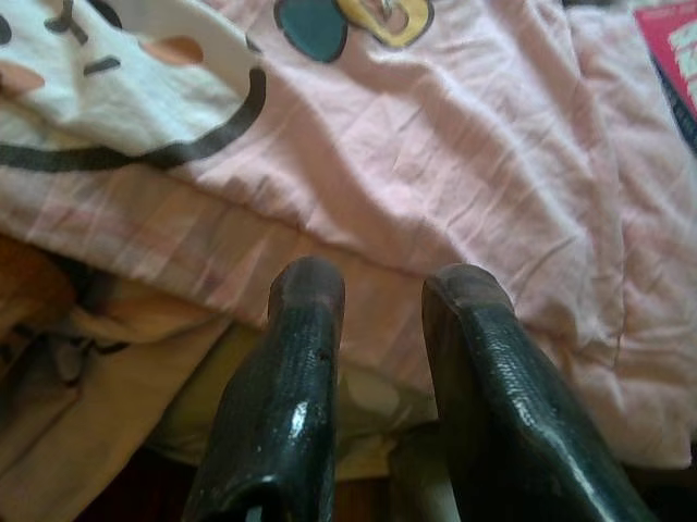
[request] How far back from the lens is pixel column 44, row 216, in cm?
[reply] 17.5 cm
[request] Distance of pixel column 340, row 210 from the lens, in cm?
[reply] 21.3 cm
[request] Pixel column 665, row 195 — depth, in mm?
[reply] 226 mm
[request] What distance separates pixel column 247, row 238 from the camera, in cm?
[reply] 20.7 cm
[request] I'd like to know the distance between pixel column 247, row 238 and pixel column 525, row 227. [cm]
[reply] 14.0 cm
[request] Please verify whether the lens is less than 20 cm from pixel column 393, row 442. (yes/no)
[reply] no
